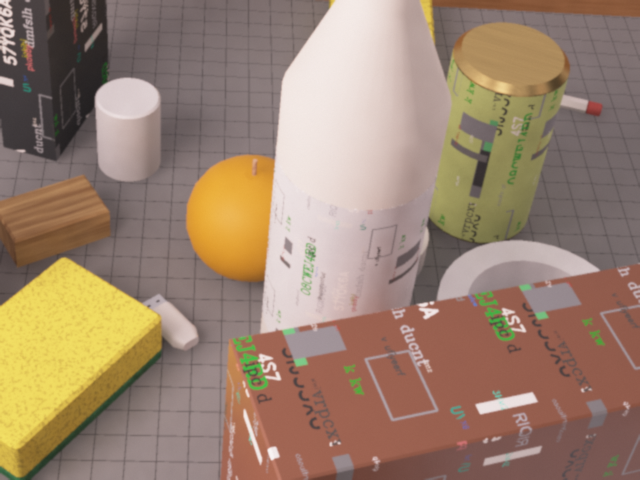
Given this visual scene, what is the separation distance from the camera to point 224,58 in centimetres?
87.4

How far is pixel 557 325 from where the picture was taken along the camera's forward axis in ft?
1.438

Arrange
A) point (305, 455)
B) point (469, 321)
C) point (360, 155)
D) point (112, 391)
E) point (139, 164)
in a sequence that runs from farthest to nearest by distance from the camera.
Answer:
point (139, 164) → point (112, 391) → point (360, 155) → point (469, 321) → point (305, 455)

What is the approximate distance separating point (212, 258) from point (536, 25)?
370 mm

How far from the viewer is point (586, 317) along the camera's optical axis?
44.2 centimetres

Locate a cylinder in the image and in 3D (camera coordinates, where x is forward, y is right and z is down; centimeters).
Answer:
(128, 129), at (74.6, -11.4, -6.6)

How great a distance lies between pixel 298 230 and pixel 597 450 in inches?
7.84

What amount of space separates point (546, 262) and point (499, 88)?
110 mm

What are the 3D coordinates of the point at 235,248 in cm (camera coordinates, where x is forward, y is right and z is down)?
(68.4, -4.6, 0.5)

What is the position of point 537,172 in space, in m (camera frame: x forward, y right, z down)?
(0.738, 0.128, -0.040)

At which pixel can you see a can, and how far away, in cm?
(497,130), 69.9 cm

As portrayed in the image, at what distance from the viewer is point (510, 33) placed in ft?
2.344

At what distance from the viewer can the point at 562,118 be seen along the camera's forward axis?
0.861 m

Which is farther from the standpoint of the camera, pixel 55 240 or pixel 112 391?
pixel 55 240

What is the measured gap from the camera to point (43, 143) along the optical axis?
775 mm

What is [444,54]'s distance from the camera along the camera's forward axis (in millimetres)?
901

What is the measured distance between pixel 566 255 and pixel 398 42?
0.257 meters

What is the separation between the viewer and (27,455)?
60.4cm

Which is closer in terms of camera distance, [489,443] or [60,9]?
[489,443]
